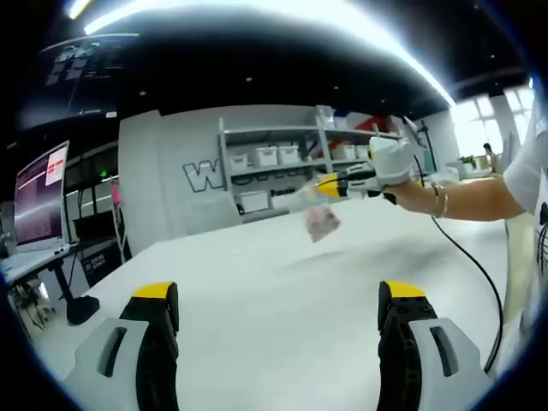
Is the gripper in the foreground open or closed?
It's wide open
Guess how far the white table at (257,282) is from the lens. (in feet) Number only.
1.0
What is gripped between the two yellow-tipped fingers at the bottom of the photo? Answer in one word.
Nothing
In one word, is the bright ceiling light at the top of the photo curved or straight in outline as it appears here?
Curved
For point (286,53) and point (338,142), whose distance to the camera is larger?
point (338,142)
